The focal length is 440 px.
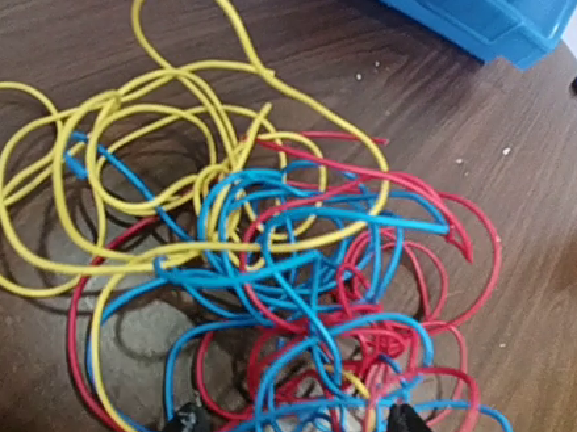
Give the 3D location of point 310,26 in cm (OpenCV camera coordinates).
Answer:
(1.2, -10.1, 22.2)

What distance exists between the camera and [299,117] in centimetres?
19.1

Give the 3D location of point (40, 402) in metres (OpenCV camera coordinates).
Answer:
(-0.070, 0.054, 0.105)

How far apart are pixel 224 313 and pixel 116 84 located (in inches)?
3.67

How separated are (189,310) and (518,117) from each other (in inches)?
11.34

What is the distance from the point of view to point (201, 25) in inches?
7.30

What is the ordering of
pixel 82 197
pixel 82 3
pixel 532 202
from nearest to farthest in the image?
pixel 82 197
pixel 82 3
pixel 532 202

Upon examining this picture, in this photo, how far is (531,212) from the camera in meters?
0.26

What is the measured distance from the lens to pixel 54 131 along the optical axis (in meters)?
0.14

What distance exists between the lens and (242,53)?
0.19 meters

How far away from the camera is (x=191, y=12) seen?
18.6 cm

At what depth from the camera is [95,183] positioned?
122mm

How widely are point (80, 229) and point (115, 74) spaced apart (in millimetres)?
64

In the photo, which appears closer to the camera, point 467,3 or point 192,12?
point 192,12

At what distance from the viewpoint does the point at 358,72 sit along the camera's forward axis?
0.23 m

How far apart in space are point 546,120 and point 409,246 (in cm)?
24.1

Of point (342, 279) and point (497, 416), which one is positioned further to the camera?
point (497, 416)

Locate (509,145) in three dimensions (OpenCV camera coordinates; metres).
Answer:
(0.153, -0.048, 0.279)

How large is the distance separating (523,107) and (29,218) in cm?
34.8

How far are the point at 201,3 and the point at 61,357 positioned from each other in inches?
6.46

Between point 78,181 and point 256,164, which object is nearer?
point 78,181

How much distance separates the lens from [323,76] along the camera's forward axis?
0.21 metres

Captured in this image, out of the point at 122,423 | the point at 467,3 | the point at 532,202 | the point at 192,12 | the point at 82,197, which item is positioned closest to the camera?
the point at 122,423
